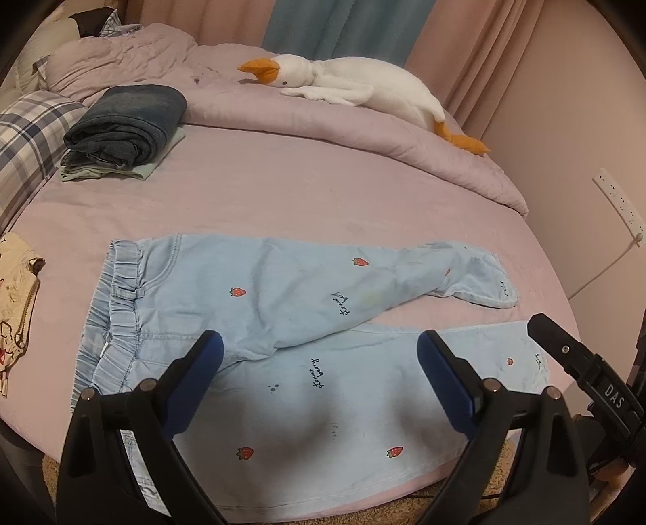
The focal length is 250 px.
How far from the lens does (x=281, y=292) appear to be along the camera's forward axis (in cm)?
24.4

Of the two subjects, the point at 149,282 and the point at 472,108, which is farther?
the point at 472,108

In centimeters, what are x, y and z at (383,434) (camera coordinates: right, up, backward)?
(6.1, -17.1, -20.3)

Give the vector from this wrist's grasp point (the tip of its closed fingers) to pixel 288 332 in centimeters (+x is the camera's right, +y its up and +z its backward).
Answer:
(-2.9, -2.5, -8.2)

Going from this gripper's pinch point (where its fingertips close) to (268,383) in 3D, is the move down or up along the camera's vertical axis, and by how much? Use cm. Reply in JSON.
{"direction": "down", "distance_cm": 7.6}

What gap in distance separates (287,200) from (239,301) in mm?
193

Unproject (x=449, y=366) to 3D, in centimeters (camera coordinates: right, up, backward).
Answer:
(4.9, -3.9, -8.2)

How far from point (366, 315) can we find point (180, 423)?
212 mm

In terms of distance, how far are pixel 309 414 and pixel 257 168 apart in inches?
15.26

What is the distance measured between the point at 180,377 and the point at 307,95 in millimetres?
673

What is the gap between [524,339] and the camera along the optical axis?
34.3 cm

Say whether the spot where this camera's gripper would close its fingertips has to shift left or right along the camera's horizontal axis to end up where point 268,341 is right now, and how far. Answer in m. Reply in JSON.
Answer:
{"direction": "left", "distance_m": 0.047}

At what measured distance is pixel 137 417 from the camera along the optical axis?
4.7 centimetres

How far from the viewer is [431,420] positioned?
0.725 feet

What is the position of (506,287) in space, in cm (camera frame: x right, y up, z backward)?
(36.8, -4.6, -39.7)

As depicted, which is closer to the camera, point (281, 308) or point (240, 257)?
point (281, 308)

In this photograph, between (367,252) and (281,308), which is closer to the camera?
(281,308)

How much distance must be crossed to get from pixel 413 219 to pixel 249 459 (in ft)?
1.485

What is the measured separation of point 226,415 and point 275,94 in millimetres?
659

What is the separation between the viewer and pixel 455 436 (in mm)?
212

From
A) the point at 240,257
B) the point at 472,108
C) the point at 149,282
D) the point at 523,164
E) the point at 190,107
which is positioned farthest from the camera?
the point at 472,108

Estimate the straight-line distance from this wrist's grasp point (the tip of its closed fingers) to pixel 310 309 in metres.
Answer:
0.098

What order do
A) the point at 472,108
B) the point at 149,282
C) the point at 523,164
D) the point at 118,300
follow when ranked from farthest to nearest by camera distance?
the point at 472,108 → the point at 523,164 → the point at 149,282 → the point at 118,300

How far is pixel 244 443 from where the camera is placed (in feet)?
0.548

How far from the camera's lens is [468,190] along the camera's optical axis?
65.7cm

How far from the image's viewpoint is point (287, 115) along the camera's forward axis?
485 mm

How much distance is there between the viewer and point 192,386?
0.248 feet
